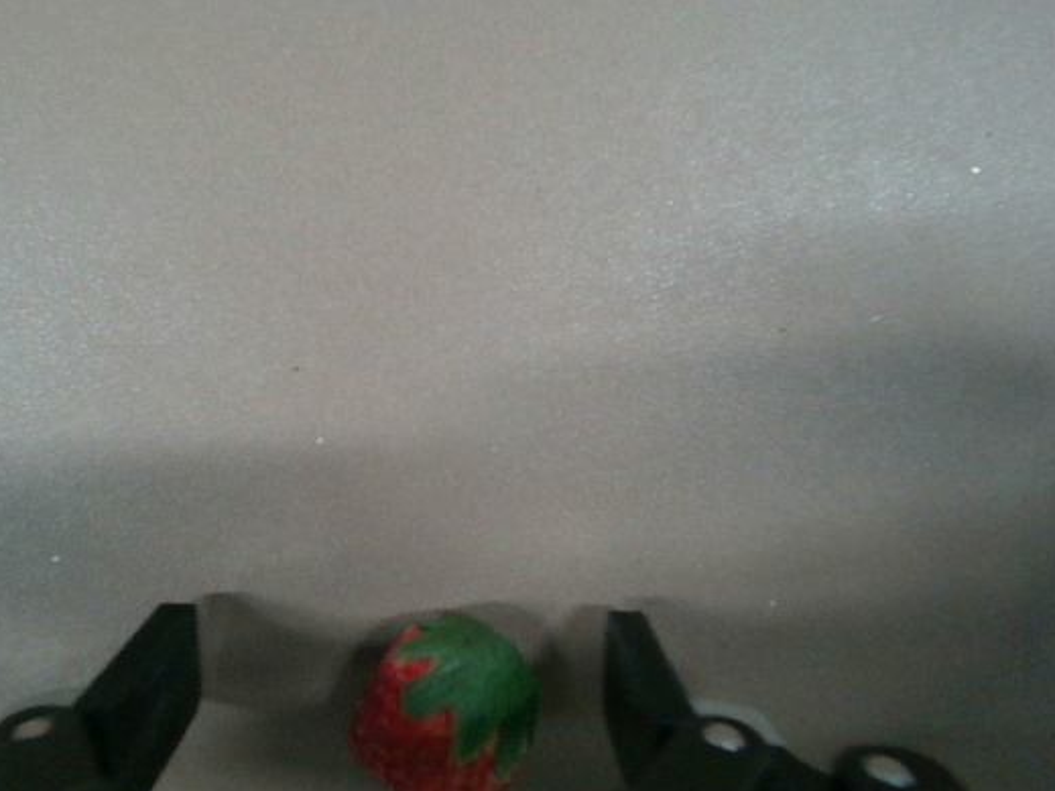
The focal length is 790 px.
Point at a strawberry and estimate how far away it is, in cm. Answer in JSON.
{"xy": [442, 726], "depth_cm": 12.9}
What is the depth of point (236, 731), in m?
0.150
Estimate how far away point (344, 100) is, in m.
0.152
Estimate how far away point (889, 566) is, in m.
0.153
